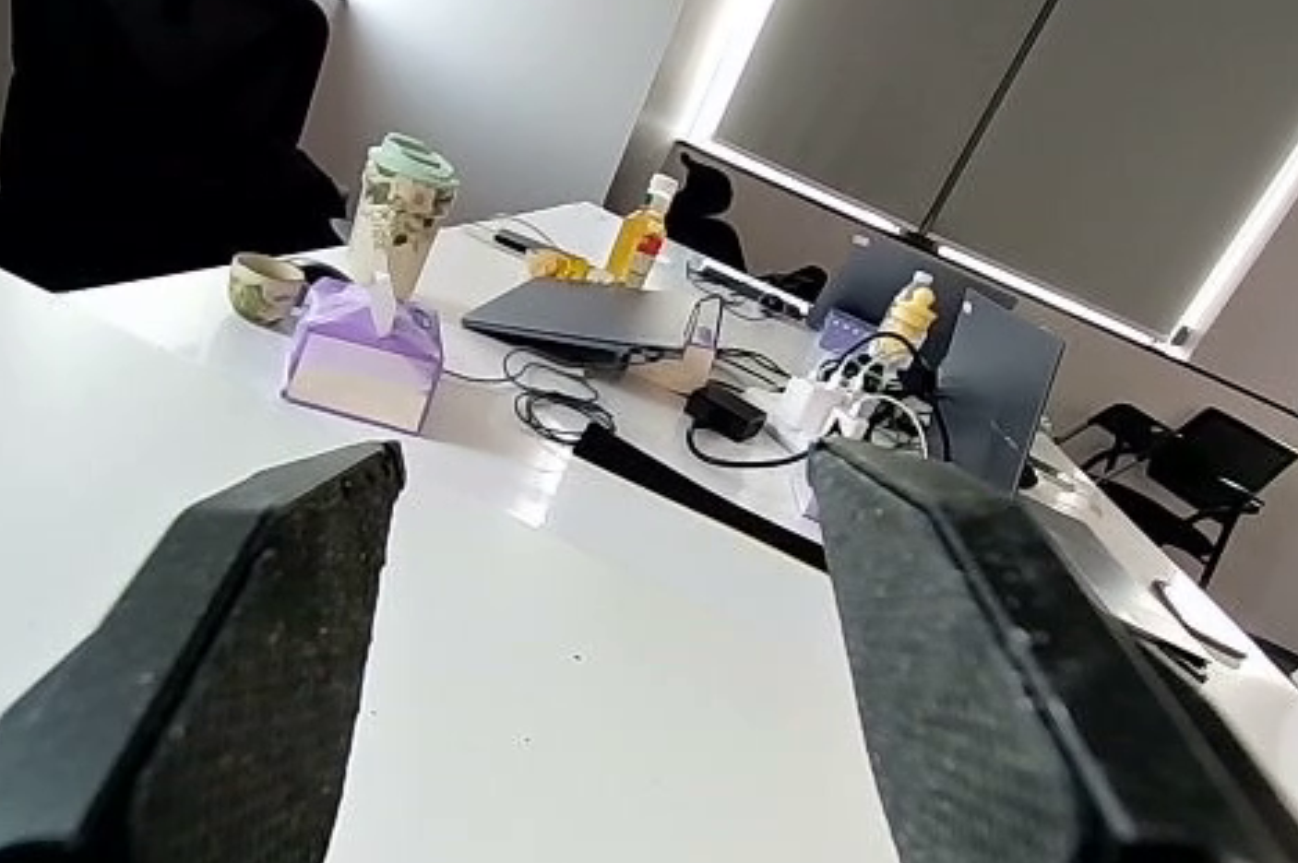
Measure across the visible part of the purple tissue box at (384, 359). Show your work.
Actual size ~ 10.1 cm
Edge pixels: (294, 335), (441, 374)
Size in pixels = sqrt((441 - 294)**2 + (374 - 335)**2) = 152 px
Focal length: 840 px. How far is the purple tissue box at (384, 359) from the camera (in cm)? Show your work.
Depth = focal length * actual size / size in pixels = 840 * 10.1 / 152 = 55.8 cm
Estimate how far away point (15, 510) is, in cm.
37.9
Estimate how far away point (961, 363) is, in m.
0.996
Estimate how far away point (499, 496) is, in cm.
57.4
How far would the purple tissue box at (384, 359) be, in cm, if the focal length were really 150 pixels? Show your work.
Depth = focal length * actual size / size in pixels = 150 * 10.1 / 152 = 10.0 cm
